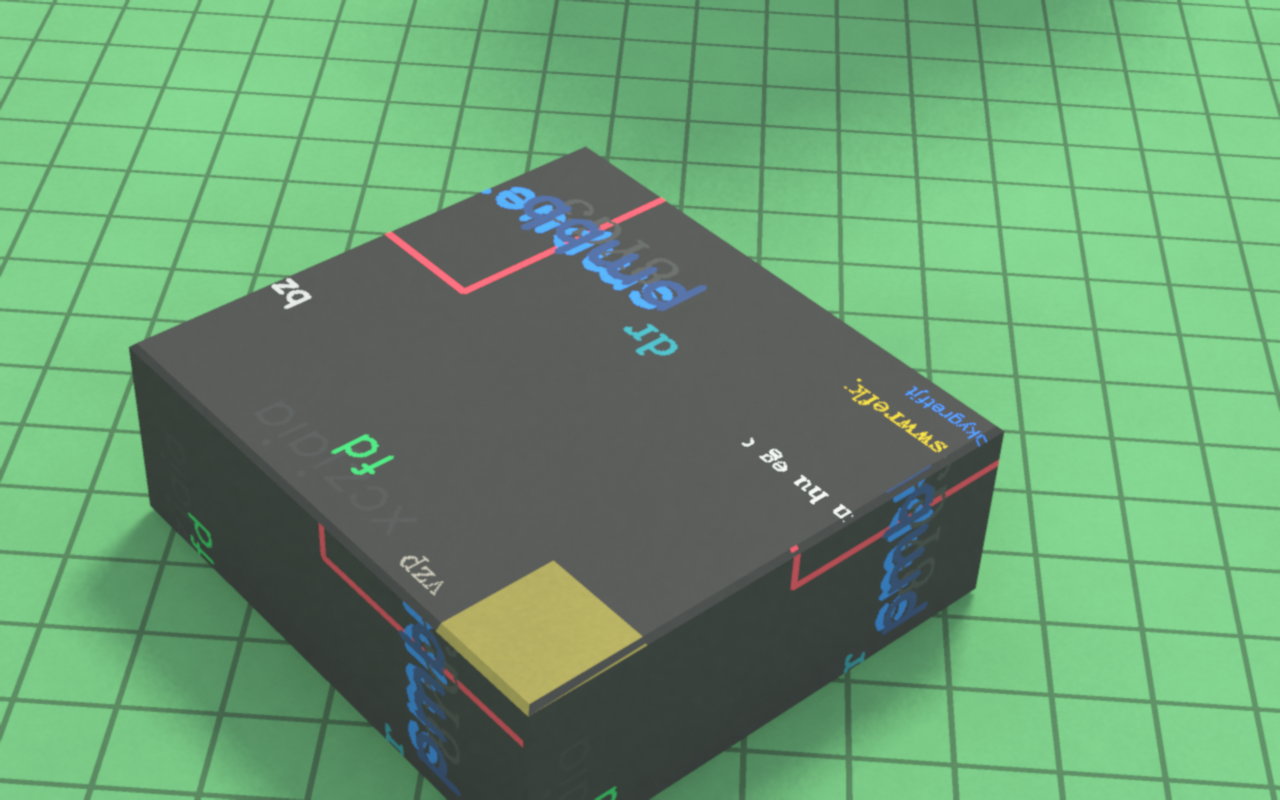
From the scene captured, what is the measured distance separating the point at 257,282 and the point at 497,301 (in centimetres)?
6.6

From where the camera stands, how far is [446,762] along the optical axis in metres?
0.273

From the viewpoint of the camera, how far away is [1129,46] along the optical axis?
1.394ft

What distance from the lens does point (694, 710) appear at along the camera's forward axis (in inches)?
10.81

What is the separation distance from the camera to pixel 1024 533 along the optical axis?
0.320m

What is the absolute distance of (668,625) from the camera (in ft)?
0.858

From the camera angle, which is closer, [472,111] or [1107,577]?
[1107,577]

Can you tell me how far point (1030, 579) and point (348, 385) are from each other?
0.319 ft

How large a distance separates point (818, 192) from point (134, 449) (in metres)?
0.125

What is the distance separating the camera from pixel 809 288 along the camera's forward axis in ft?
1.189

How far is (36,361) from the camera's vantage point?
0.341 m

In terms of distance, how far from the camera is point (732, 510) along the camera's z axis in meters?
0.277

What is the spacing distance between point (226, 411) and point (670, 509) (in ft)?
0.192

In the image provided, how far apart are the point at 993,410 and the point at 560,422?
8.2 cm

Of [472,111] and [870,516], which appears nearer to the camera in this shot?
[870,516]

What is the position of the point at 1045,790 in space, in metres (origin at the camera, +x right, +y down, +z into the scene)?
(0.051, 0.049, 0.283)

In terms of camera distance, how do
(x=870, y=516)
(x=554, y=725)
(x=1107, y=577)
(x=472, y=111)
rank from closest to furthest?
(x=554, y=725), (x=870, y=516), (x=1107, y=577), (x=472, y=111)

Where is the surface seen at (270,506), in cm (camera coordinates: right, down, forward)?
(-4.6, 1.3, 28.3)

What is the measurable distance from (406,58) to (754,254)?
0.084m

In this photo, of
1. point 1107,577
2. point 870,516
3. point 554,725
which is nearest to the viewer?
point 554,725

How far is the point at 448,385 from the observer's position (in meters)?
0.293

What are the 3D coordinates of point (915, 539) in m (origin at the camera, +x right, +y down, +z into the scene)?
(0.035, 0.018, 0.290)
